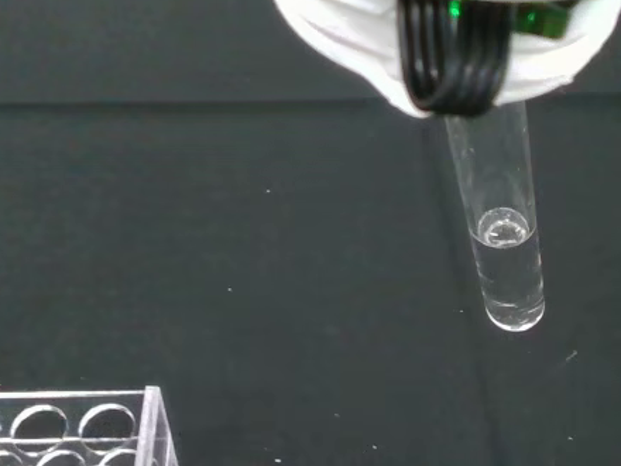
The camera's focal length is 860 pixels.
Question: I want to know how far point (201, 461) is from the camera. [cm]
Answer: 38.1 centimeters

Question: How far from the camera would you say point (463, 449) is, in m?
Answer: 0.387 meters

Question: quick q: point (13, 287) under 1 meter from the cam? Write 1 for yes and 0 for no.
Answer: 1

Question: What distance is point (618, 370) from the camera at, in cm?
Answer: 41.8 centimeters

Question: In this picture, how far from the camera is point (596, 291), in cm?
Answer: 45.1 centimeters

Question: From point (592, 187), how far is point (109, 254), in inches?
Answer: 10.9 inches

